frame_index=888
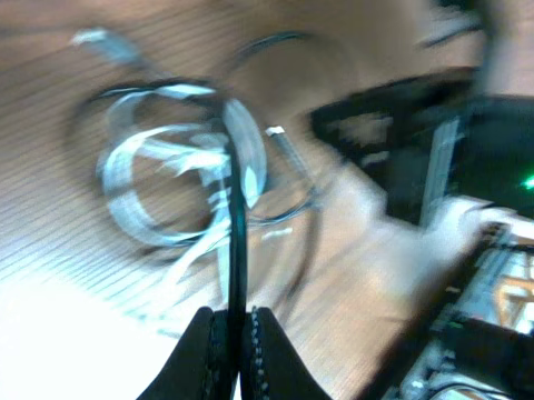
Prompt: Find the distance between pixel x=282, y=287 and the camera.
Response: 30.2cm

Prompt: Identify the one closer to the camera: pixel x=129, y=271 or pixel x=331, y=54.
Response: pixel x=129, y=271

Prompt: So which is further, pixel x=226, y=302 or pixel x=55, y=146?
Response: pixel x=226, y=302

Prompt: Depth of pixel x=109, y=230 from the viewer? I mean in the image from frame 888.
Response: 21.5cm

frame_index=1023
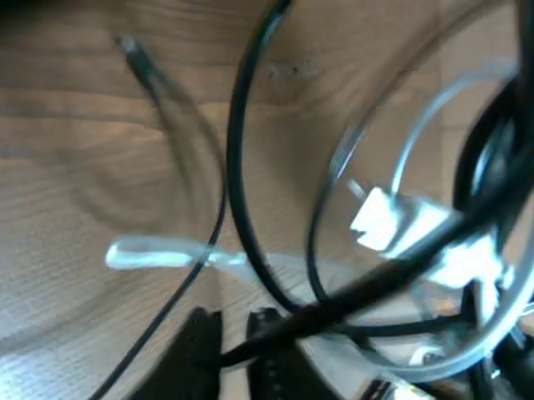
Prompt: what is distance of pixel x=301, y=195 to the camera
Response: 36.5cm

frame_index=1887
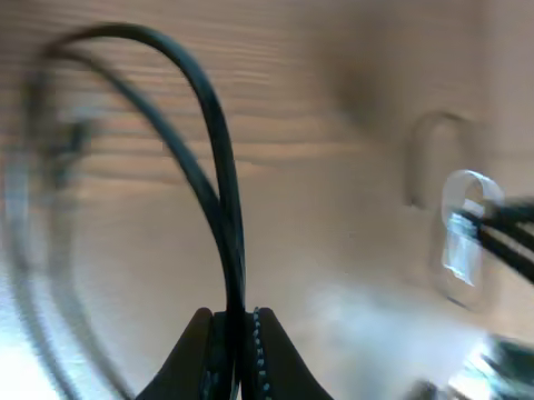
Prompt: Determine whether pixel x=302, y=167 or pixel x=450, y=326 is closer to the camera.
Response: pixel x=302, y=167

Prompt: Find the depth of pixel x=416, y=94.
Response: 53.4cm

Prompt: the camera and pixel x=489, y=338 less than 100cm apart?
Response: yes

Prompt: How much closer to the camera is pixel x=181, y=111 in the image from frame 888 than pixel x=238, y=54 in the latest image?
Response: 6.8cm

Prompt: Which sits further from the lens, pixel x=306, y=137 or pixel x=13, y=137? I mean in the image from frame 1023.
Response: pixel x=306, y=137

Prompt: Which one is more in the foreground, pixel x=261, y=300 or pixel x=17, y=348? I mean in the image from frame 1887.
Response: pixel x=17, y=348

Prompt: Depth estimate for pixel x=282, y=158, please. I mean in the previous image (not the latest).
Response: 33.5cm

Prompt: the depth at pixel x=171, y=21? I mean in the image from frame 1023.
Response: 23.2cm

